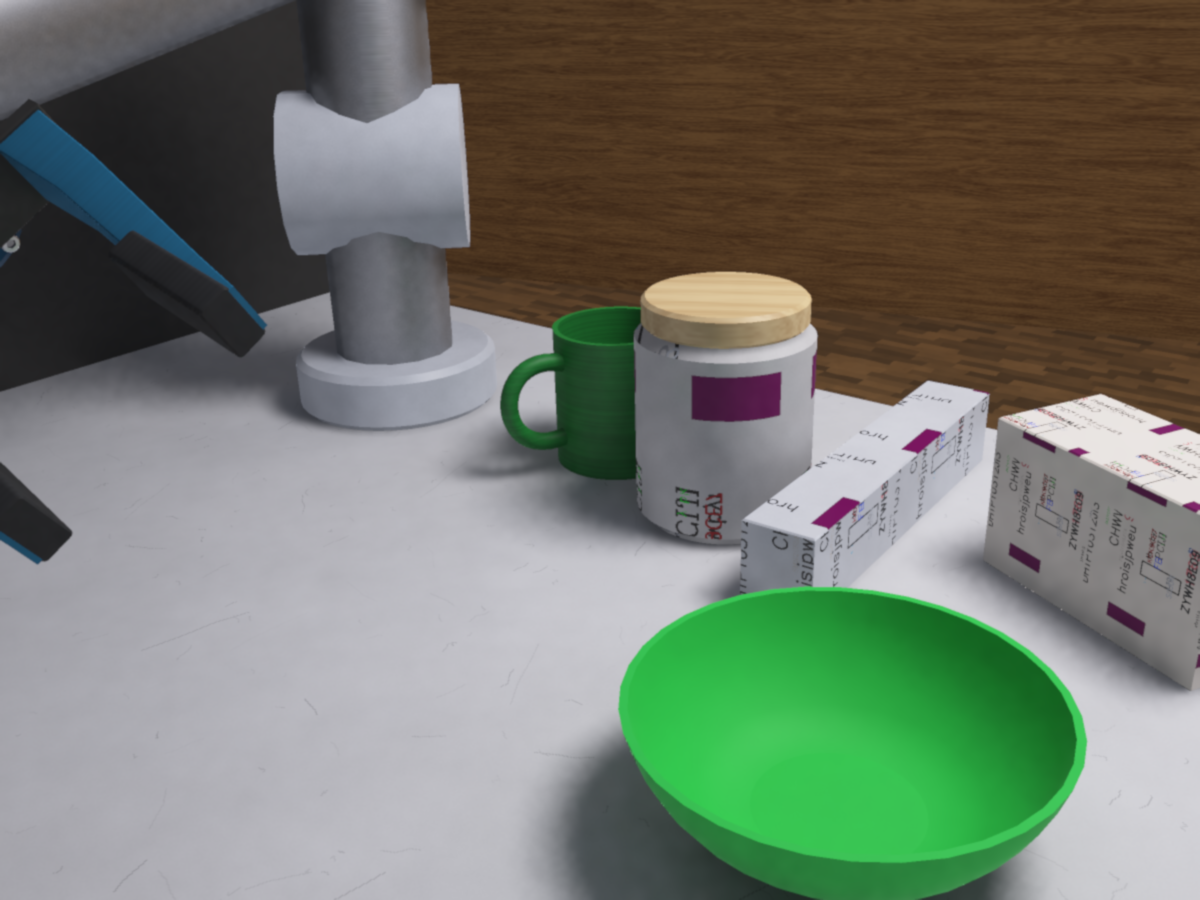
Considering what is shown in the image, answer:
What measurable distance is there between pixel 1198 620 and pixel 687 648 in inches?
7.82

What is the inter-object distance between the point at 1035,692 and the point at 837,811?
3.08 inches

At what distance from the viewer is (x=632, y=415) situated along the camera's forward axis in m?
0.66

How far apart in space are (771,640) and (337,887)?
7.04 inches

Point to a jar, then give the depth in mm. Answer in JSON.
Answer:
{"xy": [721, 399], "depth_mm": 560}

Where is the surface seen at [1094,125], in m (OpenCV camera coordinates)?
(1.114, -0.731, 2.721)

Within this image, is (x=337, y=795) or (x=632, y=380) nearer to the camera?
(x=337, y=795)

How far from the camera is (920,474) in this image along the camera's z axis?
1.968 feet

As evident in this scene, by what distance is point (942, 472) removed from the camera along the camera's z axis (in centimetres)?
62.7

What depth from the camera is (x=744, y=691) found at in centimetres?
45.2

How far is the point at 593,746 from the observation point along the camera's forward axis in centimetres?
45.4

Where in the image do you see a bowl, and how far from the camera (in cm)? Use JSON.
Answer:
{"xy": [851, 740], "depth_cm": 44.5}

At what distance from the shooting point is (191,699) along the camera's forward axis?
0.49 meters

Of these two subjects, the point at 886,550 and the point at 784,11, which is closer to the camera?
the point at 886,550

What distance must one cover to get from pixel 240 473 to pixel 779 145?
8.340 ft

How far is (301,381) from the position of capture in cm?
76.3

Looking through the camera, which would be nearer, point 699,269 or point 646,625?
point 646,625

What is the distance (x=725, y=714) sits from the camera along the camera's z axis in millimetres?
444

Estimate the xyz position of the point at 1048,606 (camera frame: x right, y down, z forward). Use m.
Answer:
(0.199, 0.069, 0.535)
